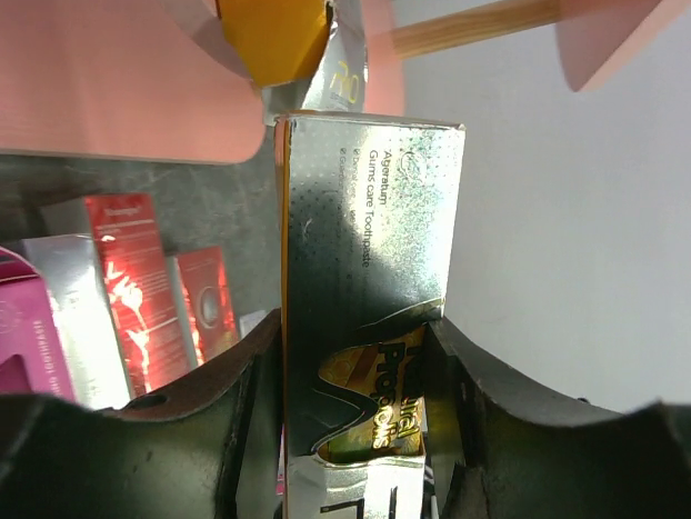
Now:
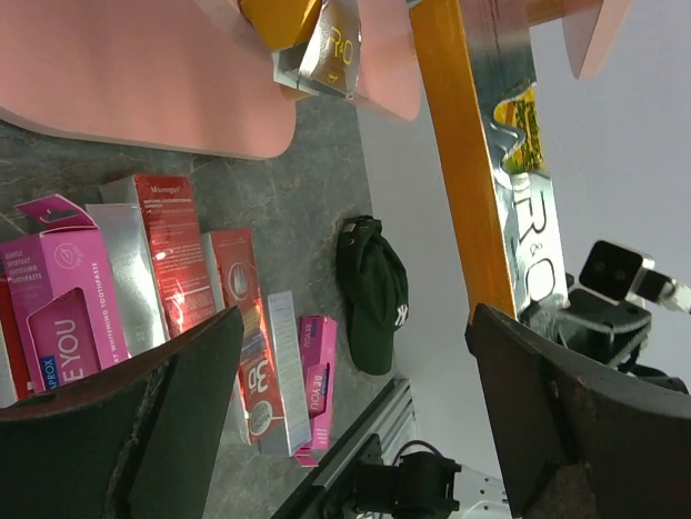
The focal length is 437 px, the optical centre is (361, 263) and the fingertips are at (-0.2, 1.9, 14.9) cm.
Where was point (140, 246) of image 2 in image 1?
[94, 282]
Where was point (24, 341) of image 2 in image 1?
out of view
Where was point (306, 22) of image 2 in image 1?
[308, 55]
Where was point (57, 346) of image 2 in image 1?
out of view
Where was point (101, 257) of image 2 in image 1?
[45, 312]
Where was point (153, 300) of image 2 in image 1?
[112, 344]
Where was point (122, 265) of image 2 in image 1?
[73, 307]
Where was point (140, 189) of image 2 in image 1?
[92, 213]
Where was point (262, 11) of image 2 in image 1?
[255, 44]
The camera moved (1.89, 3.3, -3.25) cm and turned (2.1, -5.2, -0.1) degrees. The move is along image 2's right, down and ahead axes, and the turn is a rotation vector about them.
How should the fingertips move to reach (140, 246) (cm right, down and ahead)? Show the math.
Match in image 1: (94, 282)
Lens distortion: small
Without the rotation = (94, 282) rotated by (-2.1, 5.2, 0.1) degrees = (145, 296)
Disparity in y = 296 - 246 = 50 px
Pixels from centre = 296 - 263 = 33 px
Depth = (focal length × move down - pixels from centre × move ahead) / disparity = (437 × 3.3 - 33 × (-3.25)) / 50 = (1442.1 - (-107.25)) / 50 = 1549.35 / 50 = 31.0 cm
Right of the camera ≈ -15.9 cm
Down from the camera ≈ -1.2 cm
From the fingertips = (right, down, depth) - fingertips = (-15.9, -1.2, 31.0) - (-0.2, 1.9, 14.9) = (-15.7, -3.1, 16.1) cm
Between the fingers? no
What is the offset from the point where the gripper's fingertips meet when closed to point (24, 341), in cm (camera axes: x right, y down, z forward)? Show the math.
Match in image 1: out of view, so can't triangulate
Estimated depth ≈ 22.9 cm
Right of the camera ≈ -17.9 cm
Down from the camera ≈ 4.2 cm
From the fingertips = (right, down, depth) - fingertips = (-17.9, 4.2, 22.9) - (-0.2, 1.9, 14.9) = (-17.7, 2.3, 8.0) cm
Between the fingers? no
